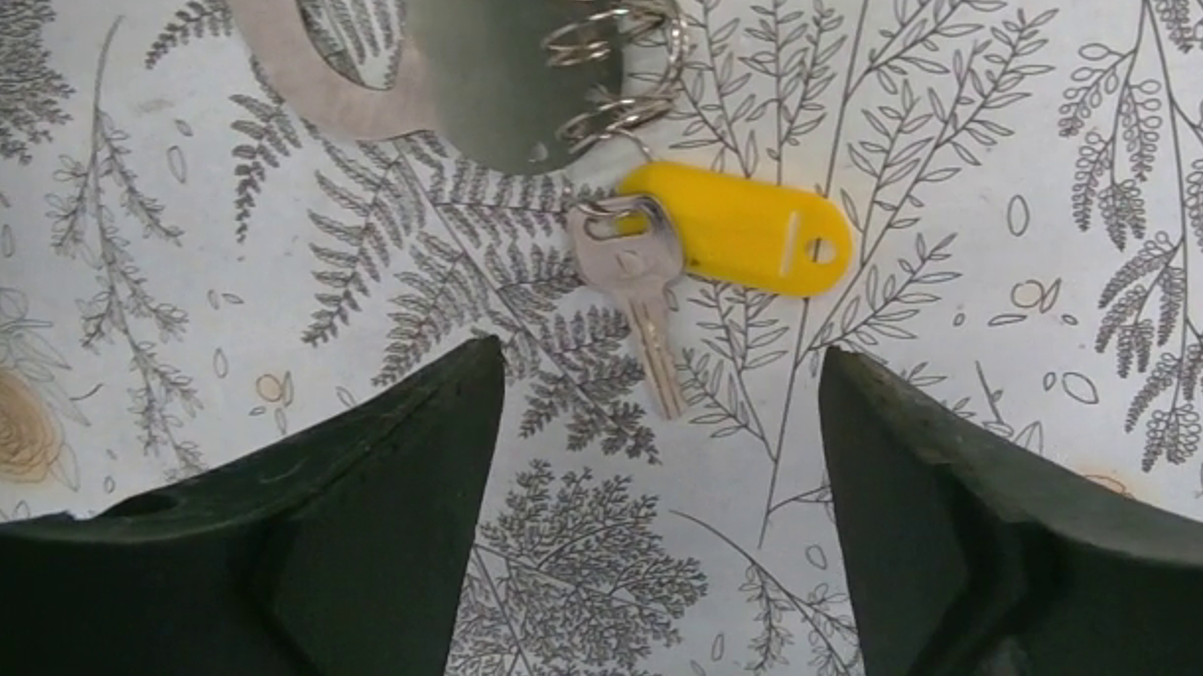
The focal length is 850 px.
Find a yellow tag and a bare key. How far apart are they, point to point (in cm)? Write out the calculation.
Yellow tag: at (764, 231), depth ≈ 16.8 cm
Bare key: at (630, 265), depth ≈ 18.1 cm
Difference in the image plane ≈ 2.8 cm
Depth difference = 18.1 - 16.8 = 1.3 cm
Straight-line distance = sqrt(difference in the image plane^2 + depth difference^2) = sqrt(2.8^2 + 1.3^2) = 3.1 cm
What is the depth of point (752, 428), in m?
0.190
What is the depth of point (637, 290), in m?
0.183
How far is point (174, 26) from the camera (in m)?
0.183
